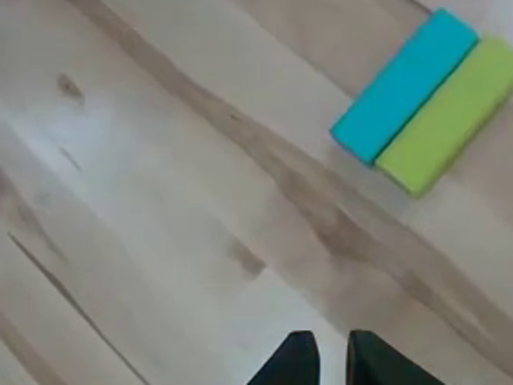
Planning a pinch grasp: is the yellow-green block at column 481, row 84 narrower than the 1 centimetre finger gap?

no

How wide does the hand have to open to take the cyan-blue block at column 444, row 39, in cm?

About 2.5 centimetres, judging by the image.

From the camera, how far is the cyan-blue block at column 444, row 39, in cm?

Around 26.7 centimetres.

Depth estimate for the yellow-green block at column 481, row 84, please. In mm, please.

261 millimetres, roughly.

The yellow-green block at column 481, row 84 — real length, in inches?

Around 3.0 inches long.

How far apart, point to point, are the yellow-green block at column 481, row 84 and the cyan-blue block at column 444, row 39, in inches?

About 1.1 inches apart.

